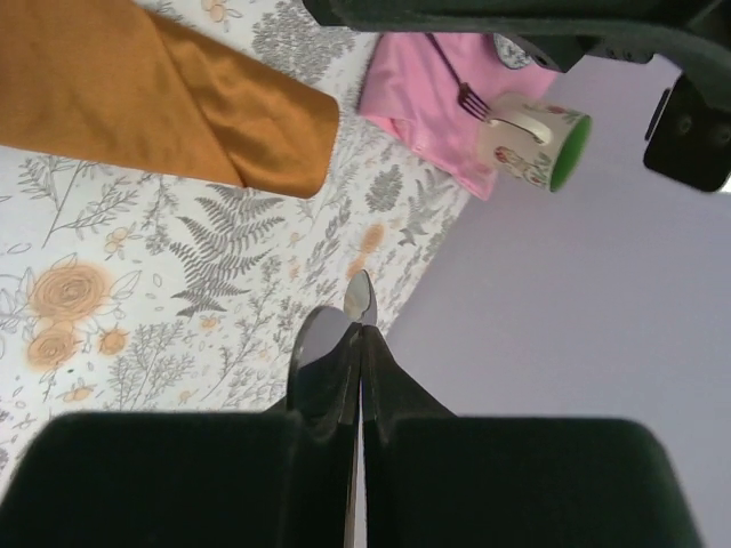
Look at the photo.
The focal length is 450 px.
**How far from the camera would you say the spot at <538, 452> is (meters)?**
0.033

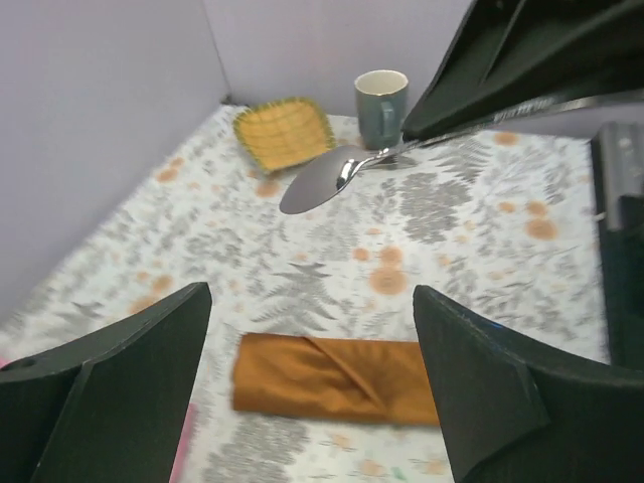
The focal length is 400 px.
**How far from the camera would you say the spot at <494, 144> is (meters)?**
0.661

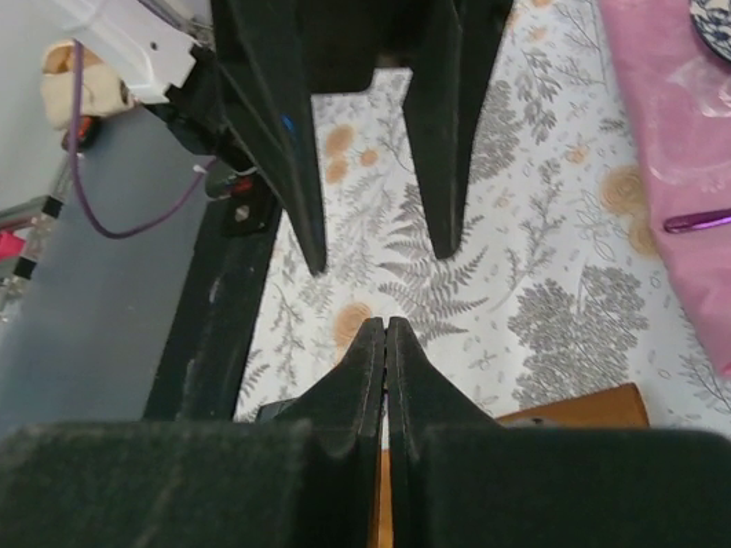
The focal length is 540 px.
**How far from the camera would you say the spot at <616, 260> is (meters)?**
0.356

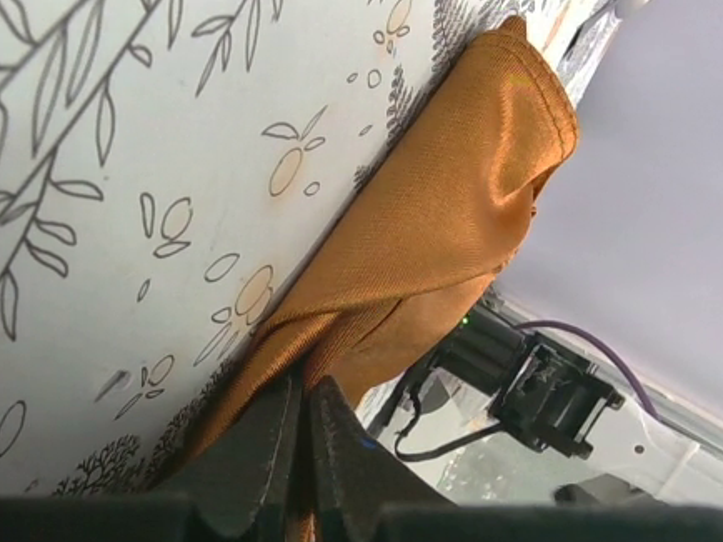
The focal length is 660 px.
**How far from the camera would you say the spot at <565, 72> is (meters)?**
0.394

